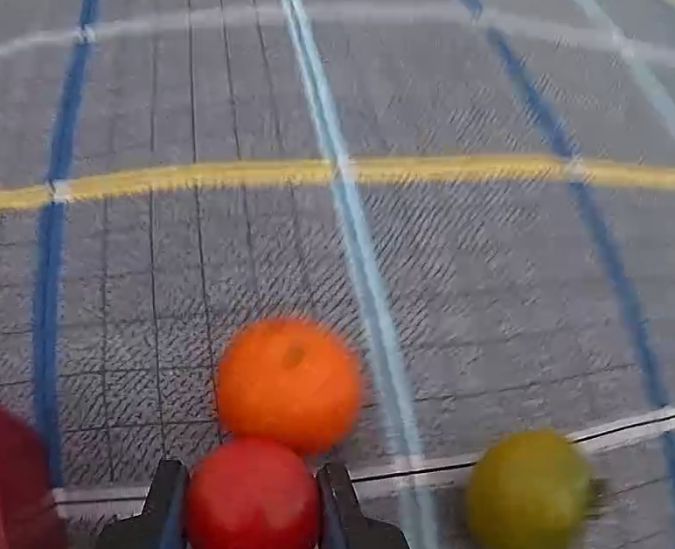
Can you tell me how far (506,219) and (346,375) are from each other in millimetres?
98

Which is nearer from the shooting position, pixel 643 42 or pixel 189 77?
pixel 189 77

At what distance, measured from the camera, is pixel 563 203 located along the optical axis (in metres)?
0.20

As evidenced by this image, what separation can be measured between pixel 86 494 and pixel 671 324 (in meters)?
0.22

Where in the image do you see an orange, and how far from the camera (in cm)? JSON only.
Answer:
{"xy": [288, 384], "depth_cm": 12.4}

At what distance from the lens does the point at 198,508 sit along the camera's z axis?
10.0 cm

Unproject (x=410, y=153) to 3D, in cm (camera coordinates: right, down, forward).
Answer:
(2.9, -4.7, 20.4)

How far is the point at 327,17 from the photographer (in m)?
0.24

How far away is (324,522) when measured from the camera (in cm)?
10.0

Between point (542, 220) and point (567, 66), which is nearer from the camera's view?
point (542, 220)

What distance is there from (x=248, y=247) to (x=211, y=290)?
0.02 meters

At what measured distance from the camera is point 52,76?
0.21m

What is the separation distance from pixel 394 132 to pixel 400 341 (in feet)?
0.29

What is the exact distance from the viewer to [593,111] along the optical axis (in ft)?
0.79

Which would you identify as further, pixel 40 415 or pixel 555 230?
pixel 555 230

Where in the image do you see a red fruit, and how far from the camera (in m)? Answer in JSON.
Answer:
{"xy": [251, 509], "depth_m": 0.098}

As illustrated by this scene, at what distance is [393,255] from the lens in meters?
0.18

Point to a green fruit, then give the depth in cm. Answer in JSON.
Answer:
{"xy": [529, 496], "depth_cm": 11.8}

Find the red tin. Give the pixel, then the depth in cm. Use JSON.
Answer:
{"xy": [1, 471], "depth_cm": 9.7}

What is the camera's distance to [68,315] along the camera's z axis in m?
0.15

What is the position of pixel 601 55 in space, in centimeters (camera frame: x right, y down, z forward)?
(15.8, -13.0, 27.2)
